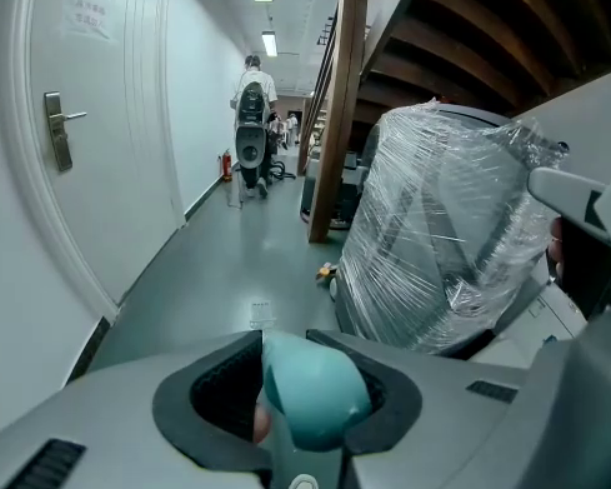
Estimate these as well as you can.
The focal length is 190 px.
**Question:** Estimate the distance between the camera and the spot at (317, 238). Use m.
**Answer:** It's 1.650 m away.

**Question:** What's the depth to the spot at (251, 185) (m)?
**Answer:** The depth is 2.309 m.

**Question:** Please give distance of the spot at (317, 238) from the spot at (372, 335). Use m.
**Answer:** My estimate is 1.033 m.

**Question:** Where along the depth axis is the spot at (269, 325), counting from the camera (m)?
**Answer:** I'd say 0.998 m.

